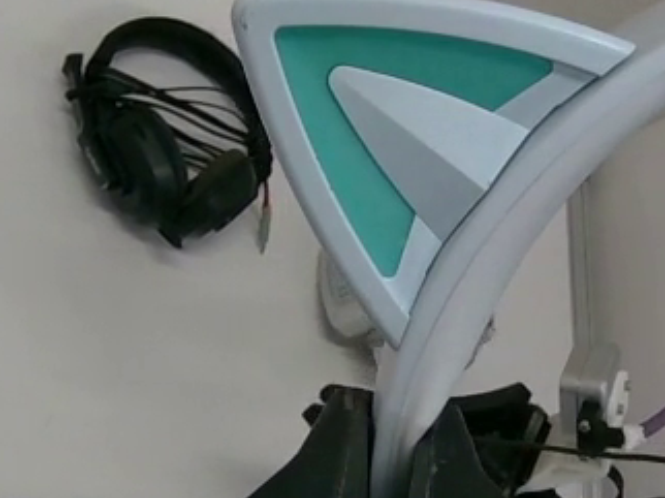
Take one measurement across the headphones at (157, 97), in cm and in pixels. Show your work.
Physical size ~ 18.1 cm
Endpoints: (130, 21), (207, 233)
Apparent size = sqrt((207 - 130)**2 + (233 - 21)**2) = 226 px
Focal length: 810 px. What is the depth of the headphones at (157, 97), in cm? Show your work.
Depth = focal length * physical size / apparent size = 810 * 18.1 / 226 = 64.9 cm
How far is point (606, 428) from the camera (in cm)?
40.3
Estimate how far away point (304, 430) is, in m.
0.706
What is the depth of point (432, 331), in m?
0.119
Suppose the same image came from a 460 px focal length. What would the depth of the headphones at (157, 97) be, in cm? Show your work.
Depth = focal length * physical size / apparent size = 460 * 18.1 / 226 = 36.8 cm
